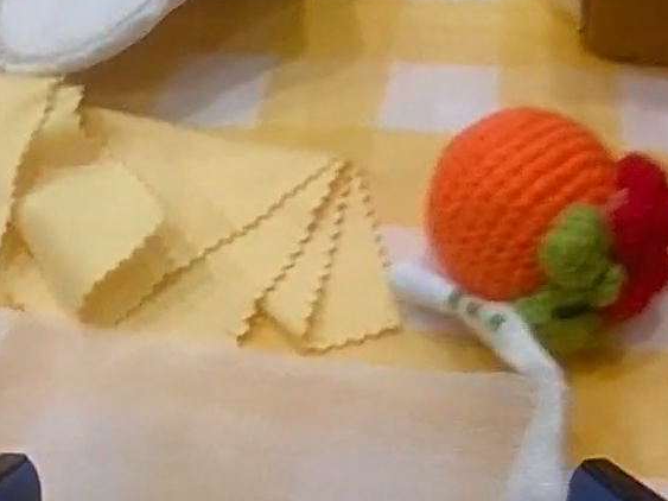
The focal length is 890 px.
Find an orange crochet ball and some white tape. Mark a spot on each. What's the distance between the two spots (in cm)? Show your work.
Orange crochet ball: pixel (517, 205), depth ~ 16.6 cm
White tape: pixel (529, 490), depth ~ 14.9 cm
Gap in the image plane ~ 5.1 cm
Depth gap = 16.6 - 14.9 = 1.7 cm
Distance = sqrt(gap in the image plane**2 + depth gap**2) = sqrt(5.1**2 + 1.7**2) = 5.4 cm
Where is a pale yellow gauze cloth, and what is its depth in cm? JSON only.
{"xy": [227, 479], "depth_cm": 17.4}
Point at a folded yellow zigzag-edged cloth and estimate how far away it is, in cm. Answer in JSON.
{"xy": [179, 229], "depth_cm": 21.4}
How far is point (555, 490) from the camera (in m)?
0.15
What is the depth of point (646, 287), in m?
0.17
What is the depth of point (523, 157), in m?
0.17
